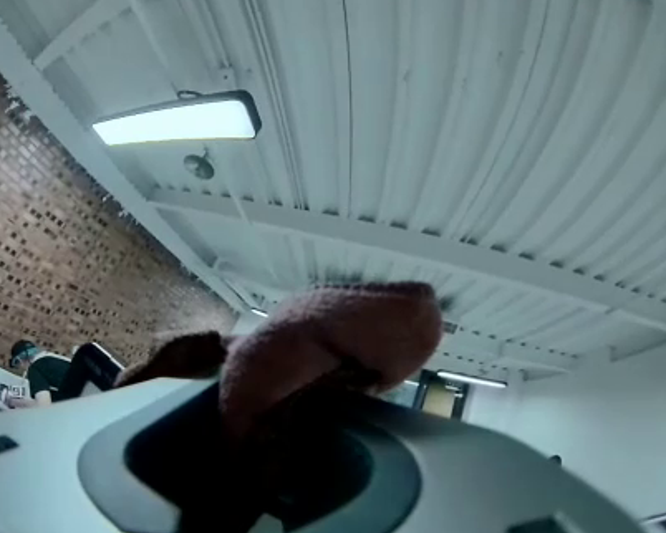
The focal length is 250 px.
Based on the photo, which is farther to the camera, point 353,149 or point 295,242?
point 295,242

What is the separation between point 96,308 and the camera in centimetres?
176.5

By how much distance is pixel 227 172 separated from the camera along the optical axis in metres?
1.770

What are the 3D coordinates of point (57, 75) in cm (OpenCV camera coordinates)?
(-192.6, -146.5, 78.9)

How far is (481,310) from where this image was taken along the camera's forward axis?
8.905 ft

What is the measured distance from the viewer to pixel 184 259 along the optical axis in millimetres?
2965

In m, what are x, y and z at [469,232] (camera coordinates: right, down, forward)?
(0.950, -0.216, 1.735)

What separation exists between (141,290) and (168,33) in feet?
8.603

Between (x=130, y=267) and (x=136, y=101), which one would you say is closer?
(x=136, y=101)

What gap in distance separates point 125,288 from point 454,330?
346.2cm

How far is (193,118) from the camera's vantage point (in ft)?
2.694

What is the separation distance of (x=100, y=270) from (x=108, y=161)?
3.587ft

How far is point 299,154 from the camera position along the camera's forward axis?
1481 millimetres

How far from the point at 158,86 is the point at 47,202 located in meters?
1.312

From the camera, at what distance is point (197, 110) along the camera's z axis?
30.67 inches

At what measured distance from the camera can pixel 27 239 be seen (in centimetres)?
96.4

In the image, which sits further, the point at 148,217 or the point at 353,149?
the point at 148,217
